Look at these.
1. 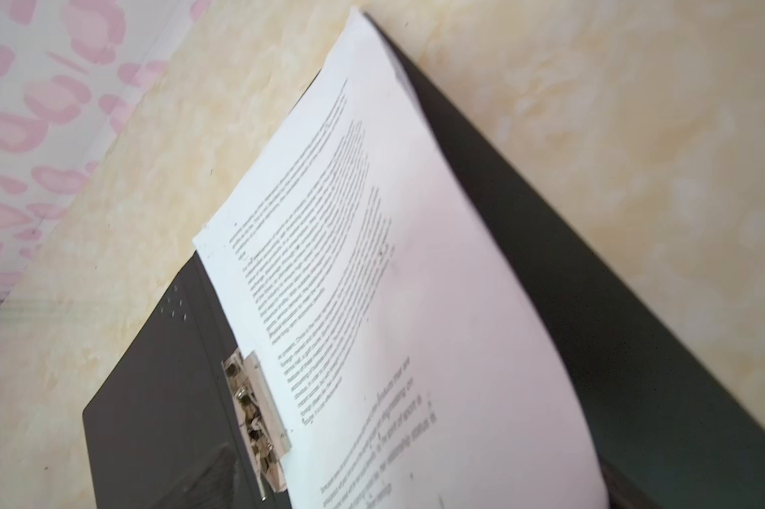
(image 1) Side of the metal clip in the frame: left.
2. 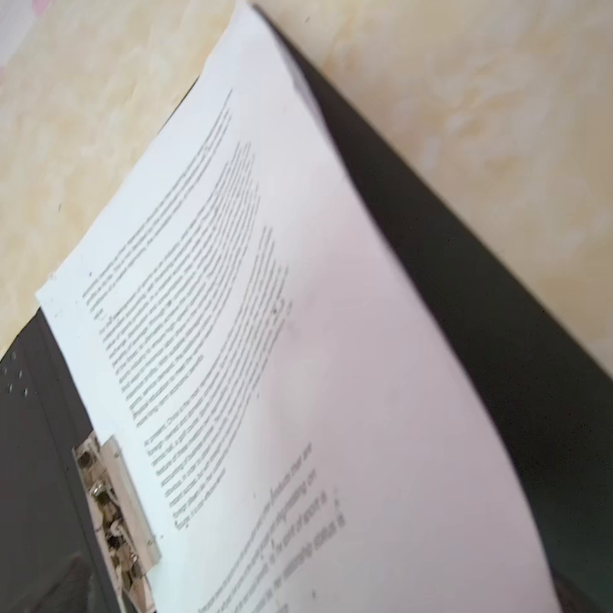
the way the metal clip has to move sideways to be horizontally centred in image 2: right.
